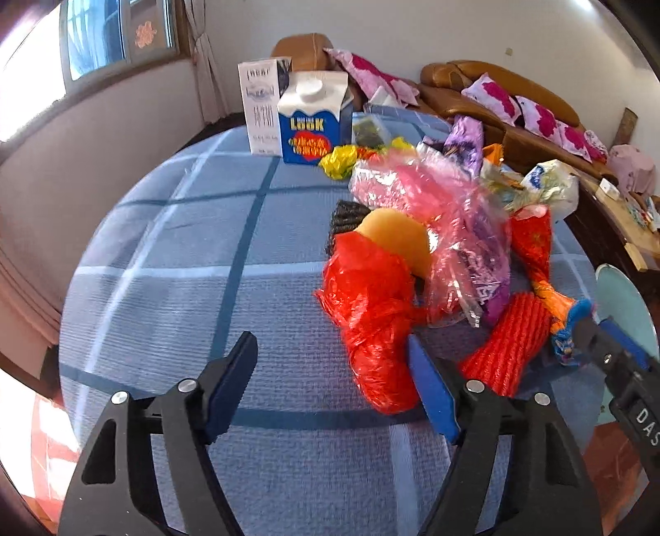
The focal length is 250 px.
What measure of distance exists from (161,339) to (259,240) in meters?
0.11

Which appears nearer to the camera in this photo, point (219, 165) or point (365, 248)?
point (365, 248)

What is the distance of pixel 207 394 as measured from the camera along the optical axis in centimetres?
6.7

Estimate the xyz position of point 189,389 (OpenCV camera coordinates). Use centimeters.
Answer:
(-4.5, 3.8, 6.6)

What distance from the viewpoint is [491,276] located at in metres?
0.13

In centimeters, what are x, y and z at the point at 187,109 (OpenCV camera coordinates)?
(-119.7, -135.2, 156.6)

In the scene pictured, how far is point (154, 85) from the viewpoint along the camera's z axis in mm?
1086

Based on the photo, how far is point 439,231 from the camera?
0.399 feet

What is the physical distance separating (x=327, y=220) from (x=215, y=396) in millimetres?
175

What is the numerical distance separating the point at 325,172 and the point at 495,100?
207.6 cm

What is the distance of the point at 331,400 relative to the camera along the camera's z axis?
0.12 metres

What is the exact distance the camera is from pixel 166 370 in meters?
0.13

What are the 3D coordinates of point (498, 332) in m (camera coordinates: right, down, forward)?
(0.099, 0.036, 0.123)

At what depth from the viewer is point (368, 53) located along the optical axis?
5.414 ft

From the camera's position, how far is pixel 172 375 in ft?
0.41

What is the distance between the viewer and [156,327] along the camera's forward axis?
145 mm

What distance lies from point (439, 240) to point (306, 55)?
1.31 metres

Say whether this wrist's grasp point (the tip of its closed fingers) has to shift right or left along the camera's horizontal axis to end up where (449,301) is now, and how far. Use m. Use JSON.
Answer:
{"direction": "right", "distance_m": 0.060}

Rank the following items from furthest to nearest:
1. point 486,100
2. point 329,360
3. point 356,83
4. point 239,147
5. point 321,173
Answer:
point 486,100, point 356,83, point 239,147, point 321,173, point 329,360

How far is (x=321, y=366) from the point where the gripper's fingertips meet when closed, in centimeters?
2.1

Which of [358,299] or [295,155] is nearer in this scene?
[358,299]

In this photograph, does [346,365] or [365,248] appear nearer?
[365,248]

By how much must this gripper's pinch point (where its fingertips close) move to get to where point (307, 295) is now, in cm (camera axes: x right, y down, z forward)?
(-1.5, -1.9, 3.8)

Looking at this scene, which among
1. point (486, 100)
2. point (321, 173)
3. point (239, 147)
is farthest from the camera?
point (486, 100)

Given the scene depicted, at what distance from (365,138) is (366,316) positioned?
0.29 m

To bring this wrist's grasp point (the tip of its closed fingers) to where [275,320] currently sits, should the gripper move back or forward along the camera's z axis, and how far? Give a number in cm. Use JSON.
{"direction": "forward", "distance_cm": 2.6}

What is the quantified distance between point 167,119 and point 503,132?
2441mm
